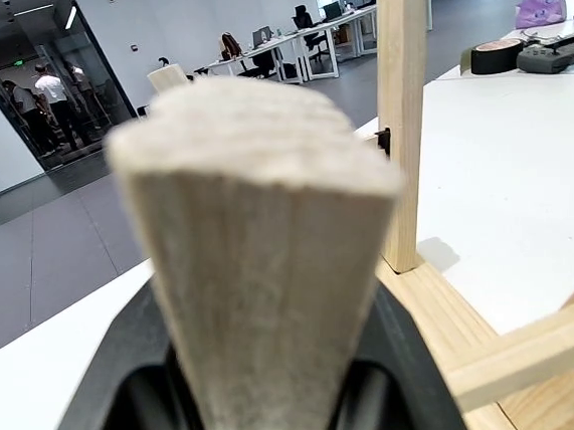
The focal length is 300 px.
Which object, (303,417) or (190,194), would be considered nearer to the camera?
(190,194)

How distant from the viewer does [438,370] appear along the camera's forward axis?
5.5cm

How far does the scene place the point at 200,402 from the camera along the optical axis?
58 millimetres

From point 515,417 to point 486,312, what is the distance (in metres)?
0.080

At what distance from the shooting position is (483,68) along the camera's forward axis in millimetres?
707

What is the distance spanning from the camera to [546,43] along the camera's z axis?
620 mm

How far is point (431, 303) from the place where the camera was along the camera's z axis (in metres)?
0.244

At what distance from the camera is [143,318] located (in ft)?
0.197

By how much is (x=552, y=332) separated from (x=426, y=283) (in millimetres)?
166

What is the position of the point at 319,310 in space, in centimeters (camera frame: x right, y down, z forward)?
(0.5, 1.6, 4.9)

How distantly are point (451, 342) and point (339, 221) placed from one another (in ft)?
0.726

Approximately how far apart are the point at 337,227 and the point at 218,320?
0.025 m

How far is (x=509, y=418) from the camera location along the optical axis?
6.38 inches

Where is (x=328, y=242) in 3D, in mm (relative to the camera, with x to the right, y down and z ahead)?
(6, 4, 44)

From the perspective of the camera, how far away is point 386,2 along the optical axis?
0.647 feet

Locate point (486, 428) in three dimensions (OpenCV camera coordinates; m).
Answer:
(0.107, 0.115, 0.162)

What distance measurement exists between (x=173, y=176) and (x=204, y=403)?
45 millimetres

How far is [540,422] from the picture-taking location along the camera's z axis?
152 mm
